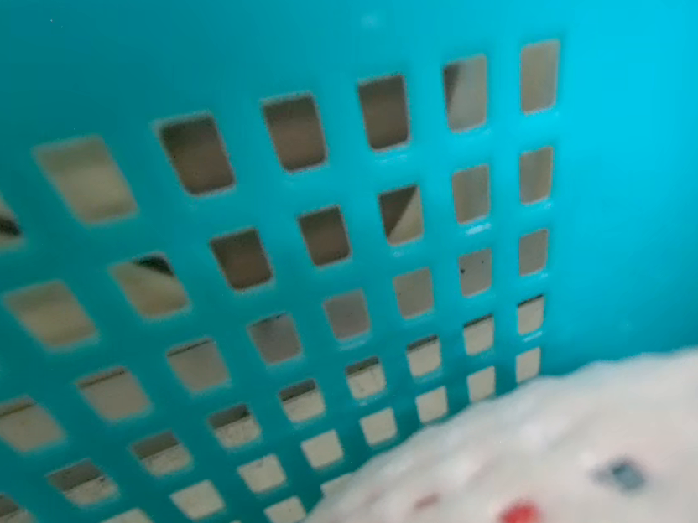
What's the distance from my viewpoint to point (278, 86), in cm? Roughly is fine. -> 7 centimeters.
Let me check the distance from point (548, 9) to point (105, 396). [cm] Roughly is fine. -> 7 centimeters.
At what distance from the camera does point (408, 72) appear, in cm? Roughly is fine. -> 7 centimeters.
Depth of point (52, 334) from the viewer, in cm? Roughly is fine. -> 8 centimeters.
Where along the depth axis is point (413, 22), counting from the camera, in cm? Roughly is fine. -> 7 centimeters.
